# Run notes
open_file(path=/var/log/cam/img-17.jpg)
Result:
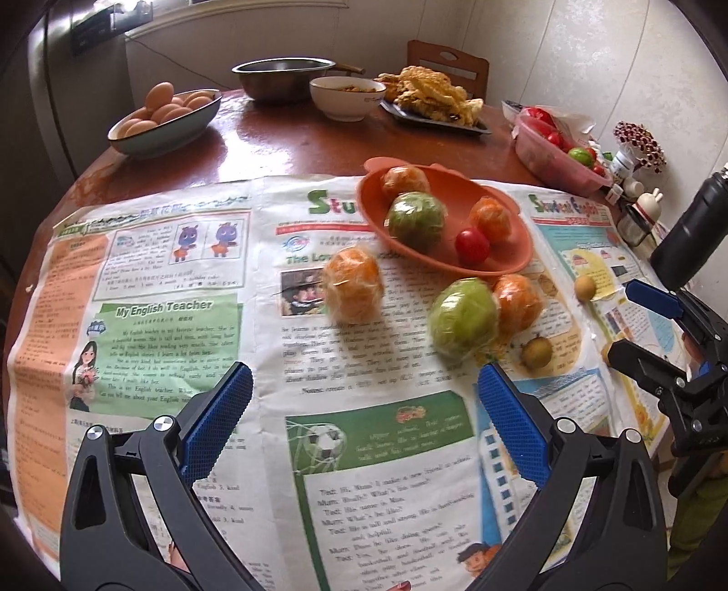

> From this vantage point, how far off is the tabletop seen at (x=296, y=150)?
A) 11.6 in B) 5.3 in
A
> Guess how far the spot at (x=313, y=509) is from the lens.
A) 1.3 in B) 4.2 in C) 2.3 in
B
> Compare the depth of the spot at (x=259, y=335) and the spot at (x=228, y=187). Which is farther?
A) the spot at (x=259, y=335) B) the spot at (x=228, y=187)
B
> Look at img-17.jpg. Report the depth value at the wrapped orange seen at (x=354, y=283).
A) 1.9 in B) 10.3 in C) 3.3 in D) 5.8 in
D
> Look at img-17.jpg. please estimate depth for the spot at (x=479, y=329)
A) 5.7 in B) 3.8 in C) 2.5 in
A
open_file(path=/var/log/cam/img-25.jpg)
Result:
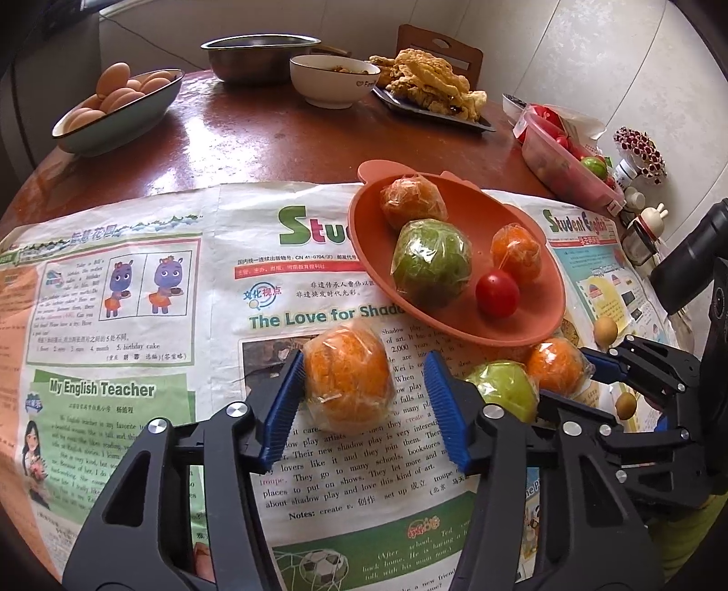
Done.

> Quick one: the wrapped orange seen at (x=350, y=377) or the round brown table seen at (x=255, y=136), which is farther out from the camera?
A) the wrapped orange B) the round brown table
B
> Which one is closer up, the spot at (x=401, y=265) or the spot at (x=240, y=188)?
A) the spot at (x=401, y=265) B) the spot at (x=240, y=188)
A
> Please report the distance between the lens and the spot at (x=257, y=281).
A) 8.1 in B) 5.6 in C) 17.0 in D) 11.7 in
B
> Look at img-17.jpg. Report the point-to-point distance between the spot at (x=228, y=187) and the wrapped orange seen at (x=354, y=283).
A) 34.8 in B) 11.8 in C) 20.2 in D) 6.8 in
D
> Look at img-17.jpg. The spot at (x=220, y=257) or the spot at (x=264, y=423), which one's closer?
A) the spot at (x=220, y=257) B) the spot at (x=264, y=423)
B
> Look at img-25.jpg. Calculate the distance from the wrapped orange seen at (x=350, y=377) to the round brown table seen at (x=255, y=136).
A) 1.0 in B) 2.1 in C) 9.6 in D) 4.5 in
C
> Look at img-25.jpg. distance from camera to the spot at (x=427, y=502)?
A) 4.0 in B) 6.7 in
A
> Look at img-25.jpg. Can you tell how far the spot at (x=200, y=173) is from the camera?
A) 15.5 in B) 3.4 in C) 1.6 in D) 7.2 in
D
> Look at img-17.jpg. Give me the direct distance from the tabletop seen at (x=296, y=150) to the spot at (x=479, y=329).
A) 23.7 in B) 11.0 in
B
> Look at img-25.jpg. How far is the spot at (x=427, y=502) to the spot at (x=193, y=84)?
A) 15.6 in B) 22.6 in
B
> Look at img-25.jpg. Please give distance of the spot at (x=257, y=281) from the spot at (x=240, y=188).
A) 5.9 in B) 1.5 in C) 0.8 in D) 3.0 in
D
